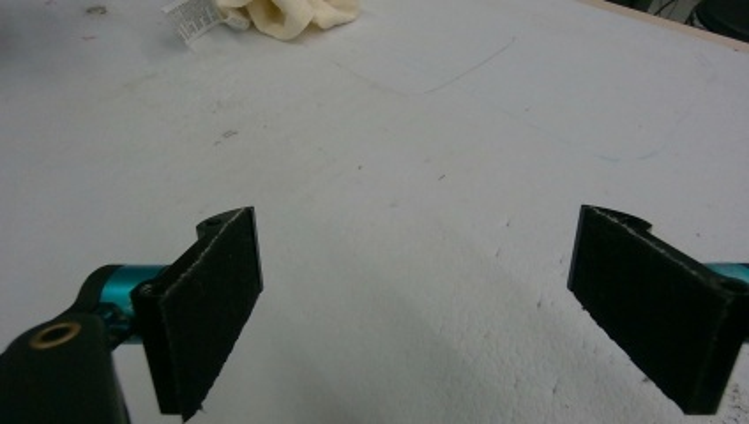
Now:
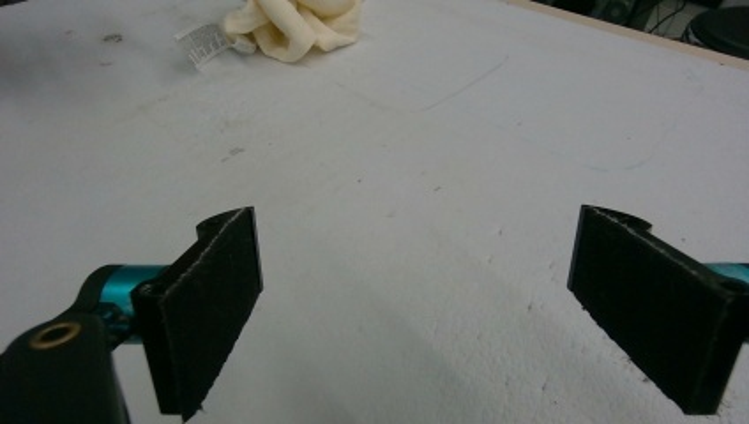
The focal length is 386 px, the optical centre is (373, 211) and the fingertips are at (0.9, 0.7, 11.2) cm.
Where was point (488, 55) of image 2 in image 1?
[494, 36]
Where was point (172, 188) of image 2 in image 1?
[162, 172]
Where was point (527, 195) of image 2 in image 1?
[535, 185]
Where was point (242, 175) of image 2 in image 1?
[237, 160]
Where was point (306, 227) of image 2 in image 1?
[304, 216]
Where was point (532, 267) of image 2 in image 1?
[542, 262]
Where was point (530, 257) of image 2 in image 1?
[539, 251]
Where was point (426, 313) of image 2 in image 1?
[431, 310]
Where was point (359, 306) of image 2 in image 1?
[361, 302]
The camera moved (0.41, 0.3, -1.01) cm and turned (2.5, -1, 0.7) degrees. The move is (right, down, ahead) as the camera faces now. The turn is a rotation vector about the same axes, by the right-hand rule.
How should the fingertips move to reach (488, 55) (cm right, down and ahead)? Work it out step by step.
In image 1: (494, 36)
Lens distortion: small
With the camera's turn undone = (494, 36) rotated by (-2.5, 1, -0.7) degrees = (497, 54)
Disparity in x = 497 - 488 = 9 px, too small to triangulate
Estimated depth ≈ 32.1 cm
Right of the camera = (x - centre x) × depth / focal length = (488 - 373) × 32.1 / 386 = 9.6 cm
Down from the camera = (y - centre y) × depth / focal length = (55 - 211) × 32.1 / 386 = -13.0 cm
Offset = (right, down, depth) - fingertips = (9.6, -13.0, 32.1) - (0.9, 0.7, 11.2) = (8.7, -13.7, 20.9) cm
Between the fingers? no
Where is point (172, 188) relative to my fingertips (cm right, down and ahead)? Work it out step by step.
In image 1: (162, 172)
Lens distortion: small
With the camera's turn undone = (162, 172) rotated by (-2.5, 1, -0.7) degrees = (171, 192)
Disparity in y = 192 - 188 = 4 px, too small to triangulate
Estimated depth ≈ 21.6 cm
Right of the camera = (x - centre x) × depth / focal length = (172 - 373) × 21.6 / 386 = -11.2 cm
Down from the camera = (y - centre y) × depth / focal length = (188 - 211) × 21.6 / 386 = -1.3 cm
Offset = (right, down, depth) - fingertips = (-11.2, -1.3, 21.6) - (0.9, 0.7, 11.2) = (-12.1, -2.0, 10.4) cm
Between the fingers? no
